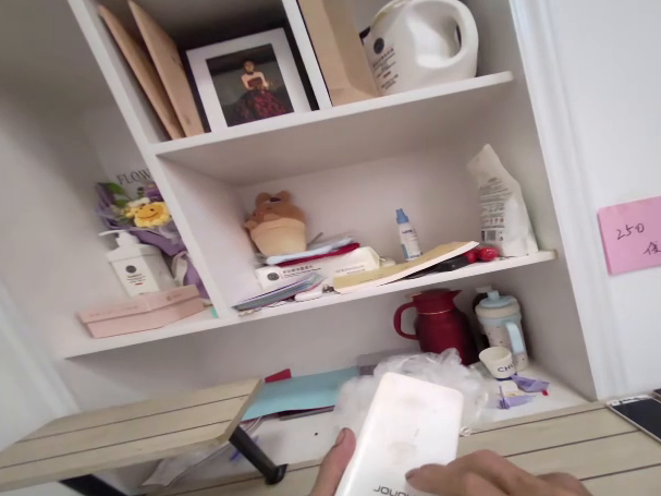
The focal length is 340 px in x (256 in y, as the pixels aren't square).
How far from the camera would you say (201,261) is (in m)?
0.577

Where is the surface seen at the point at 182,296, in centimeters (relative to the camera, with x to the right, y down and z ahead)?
(-28.9, 12.9, 70.8)

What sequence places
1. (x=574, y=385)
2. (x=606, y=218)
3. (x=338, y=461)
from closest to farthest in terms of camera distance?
(x=338, y=461) < (x=606, y=218) < (x=574, y=385)

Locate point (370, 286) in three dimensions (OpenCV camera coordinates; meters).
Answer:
(0.067, 0.085, 0.563)

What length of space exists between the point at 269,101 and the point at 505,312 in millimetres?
698

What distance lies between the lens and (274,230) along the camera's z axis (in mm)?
785

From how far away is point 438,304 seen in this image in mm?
785

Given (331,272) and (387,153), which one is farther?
(387,153)

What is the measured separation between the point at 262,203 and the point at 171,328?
0.425m

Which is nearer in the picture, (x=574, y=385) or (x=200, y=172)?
(x=574, y=385)

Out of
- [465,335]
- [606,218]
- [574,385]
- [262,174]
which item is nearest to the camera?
[606,218]

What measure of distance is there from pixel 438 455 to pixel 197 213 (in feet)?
1.906

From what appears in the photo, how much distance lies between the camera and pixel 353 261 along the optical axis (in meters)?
0.747

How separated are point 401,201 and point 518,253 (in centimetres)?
39.1

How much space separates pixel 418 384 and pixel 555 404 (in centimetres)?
46.0

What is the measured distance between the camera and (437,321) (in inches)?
30.94

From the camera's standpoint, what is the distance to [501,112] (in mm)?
581

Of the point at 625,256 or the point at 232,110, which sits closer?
the point at 625,256

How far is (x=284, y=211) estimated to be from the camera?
33.16 inches

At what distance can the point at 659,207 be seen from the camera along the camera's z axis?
19.17 inches

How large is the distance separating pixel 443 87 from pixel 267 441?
34.97 inches

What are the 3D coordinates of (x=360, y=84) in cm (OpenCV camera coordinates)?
(4.6, -31.5, 54.4)

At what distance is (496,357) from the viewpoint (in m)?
0.680
